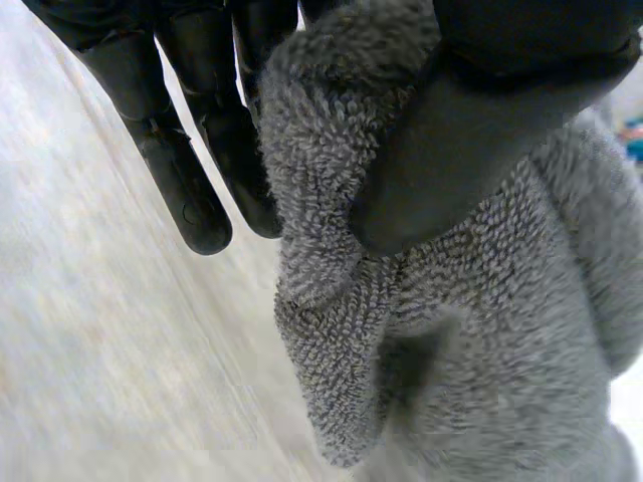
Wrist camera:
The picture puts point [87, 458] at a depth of 48.9 centimetres.
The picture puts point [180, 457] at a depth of 53.3 centimetres.
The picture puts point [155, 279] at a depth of 59.0 centimetres.
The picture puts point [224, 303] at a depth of 62.4 centimetres.
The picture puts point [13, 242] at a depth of 52.5 centimetres.
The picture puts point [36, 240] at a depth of 53.7 centimetres.
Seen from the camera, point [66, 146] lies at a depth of 58.9 centimetres.
